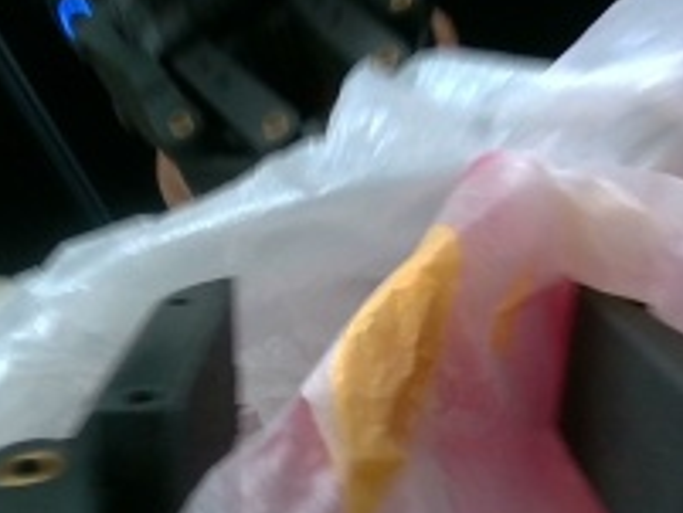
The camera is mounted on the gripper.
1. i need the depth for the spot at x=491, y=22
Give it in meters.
1.159
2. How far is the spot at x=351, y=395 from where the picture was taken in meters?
0.086
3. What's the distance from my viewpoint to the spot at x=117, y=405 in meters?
0.073
